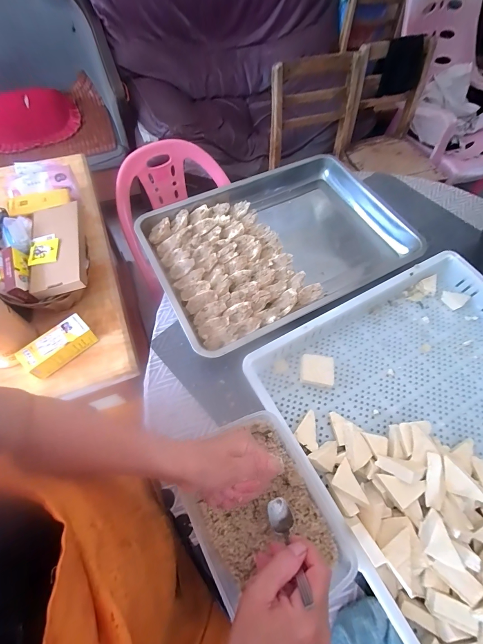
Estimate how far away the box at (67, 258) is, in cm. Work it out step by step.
Opposite edges: (58, 207), (58, 295)
Actual span ≈ 19.5 cm
Span in pixels = 295 - 207 = 88 px
Focal length ≈ 290 px
Depth = focal length * actual span / span in pixels = 290 * 19.5 / 88 = 64.3 cm
